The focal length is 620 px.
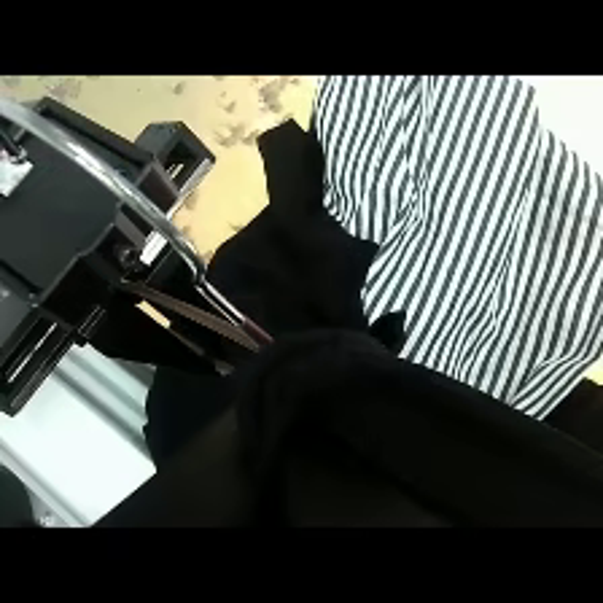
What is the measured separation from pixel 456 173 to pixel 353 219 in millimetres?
67

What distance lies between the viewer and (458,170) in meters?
0.375

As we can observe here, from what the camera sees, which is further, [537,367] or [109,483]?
[109,483]

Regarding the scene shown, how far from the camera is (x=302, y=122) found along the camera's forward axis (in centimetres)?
47.1

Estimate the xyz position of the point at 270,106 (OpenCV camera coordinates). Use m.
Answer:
(0.007, -0.179, 0.484)

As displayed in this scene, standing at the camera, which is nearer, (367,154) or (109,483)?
(367,154)

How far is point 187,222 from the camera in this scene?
510mm

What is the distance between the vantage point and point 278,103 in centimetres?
48.2

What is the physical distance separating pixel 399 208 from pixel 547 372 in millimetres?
132

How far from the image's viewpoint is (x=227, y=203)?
1.620ft

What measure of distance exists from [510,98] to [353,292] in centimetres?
15.2

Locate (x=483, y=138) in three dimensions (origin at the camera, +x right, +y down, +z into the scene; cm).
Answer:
(13.5, -11.9, 37.7)

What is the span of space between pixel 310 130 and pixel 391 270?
11.9 centimetres

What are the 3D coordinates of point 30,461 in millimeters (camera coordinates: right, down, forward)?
(-212, 118, 565)

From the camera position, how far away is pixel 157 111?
0.536 m

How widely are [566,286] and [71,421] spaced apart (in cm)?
40.3

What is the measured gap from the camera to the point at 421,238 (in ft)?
1.220

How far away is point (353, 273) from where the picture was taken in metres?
0.382

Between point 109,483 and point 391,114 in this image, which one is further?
point 109,483

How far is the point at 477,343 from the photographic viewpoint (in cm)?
37.5

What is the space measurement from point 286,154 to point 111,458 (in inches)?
11.29
